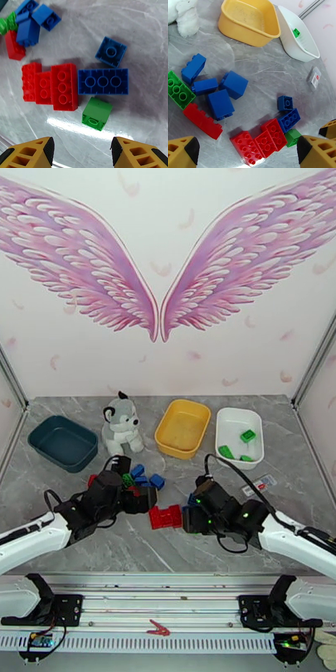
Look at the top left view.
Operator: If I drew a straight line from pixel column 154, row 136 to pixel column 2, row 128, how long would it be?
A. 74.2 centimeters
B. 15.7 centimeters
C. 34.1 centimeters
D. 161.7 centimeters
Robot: C.
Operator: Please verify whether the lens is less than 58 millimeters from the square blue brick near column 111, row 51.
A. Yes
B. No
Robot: B.
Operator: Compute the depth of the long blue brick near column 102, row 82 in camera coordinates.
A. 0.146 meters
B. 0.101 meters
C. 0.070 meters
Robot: A.
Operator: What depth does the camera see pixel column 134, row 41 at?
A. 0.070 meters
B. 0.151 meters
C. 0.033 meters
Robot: B.
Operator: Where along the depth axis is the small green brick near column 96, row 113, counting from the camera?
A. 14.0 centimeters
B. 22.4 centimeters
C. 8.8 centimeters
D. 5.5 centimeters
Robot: A.
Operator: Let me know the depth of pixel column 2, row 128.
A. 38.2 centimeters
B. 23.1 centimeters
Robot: B.
